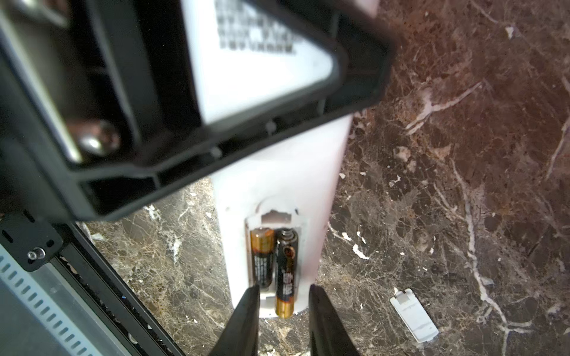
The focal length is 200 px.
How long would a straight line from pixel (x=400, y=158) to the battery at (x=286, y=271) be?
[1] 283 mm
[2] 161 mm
2
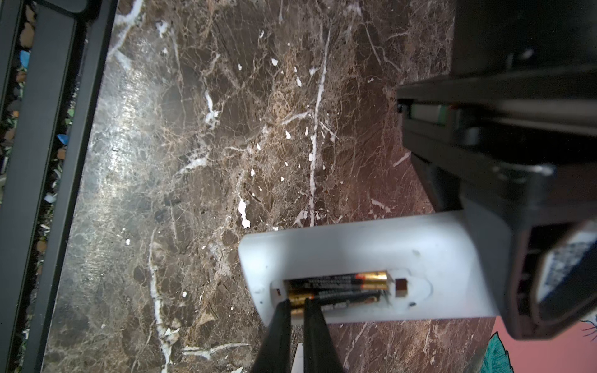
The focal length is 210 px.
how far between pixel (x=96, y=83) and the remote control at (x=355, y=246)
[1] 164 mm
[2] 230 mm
2
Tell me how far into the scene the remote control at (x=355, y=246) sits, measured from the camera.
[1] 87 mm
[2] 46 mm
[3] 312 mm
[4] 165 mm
1
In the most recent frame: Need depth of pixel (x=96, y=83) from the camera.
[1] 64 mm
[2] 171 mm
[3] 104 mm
2
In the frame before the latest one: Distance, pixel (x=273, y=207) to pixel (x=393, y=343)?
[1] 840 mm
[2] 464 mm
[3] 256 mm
3
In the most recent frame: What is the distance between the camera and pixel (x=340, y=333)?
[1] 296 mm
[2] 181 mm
1
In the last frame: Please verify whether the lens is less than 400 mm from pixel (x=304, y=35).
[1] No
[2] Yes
2
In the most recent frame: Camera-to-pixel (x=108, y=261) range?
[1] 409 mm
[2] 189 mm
2
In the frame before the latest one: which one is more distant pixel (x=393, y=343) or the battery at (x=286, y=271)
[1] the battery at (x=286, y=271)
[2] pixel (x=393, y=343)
2
